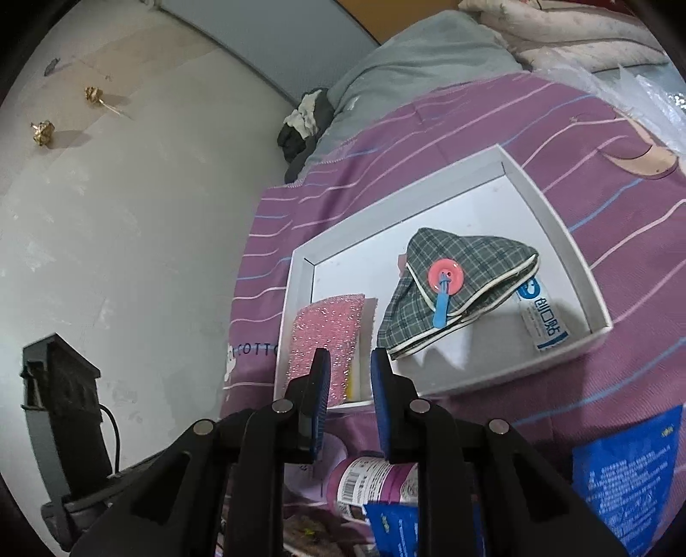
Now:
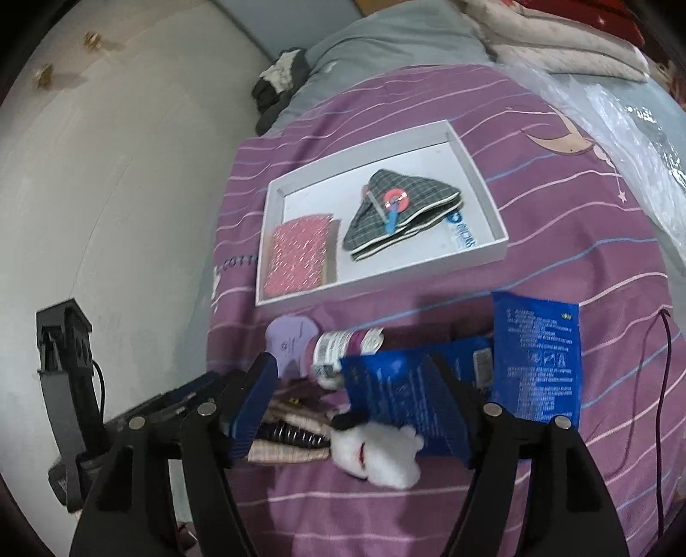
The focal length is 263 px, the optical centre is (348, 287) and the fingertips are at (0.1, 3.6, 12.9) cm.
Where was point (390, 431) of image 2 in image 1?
out of view
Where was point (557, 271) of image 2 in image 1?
[671, 363]
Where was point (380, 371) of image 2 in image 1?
[419, 529]
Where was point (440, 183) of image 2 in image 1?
[507, 242]
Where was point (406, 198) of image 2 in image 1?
[460, 272]
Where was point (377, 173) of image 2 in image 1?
[418, 234]
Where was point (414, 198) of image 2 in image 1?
[472, 270]
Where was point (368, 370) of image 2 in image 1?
[403, 524]
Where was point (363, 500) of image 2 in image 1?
out of view
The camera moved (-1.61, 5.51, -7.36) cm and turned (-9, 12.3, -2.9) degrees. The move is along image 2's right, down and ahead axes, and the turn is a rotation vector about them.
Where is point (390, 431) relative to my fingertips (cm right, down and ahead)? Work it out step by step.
In image 1: out of view, so can't triangulate
Depth ≈ 17.2 cm
Right of the camera ≈ 3.2 cm
Down from the camera ≈ 10.6 cm
From the fingertips = (right, down, depth) − fingertips = (3.2, 10.6, 17.2) − (0.1, 3.6, 12.9) = (3.1, 7.0, 4.3) cm
Is that point where the fingertips would close? no
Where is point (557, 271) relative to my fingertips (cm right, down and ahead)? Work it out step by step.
In image 1: (671, 363)
Lens distortion: too large to triangulate
Depth ≈ 17.8 cm
Right of the camera ≈ 18.6 cm
Down from the camera ≈ -1.5 cm
From the fingertips = (right, down, depth) − fingertips = (18.6, -1.5, 17.8) − (0.1, 3.6, 12.9) = (18.5, -5.1, 4.9) cm
Is that point where the fingertips would close? no
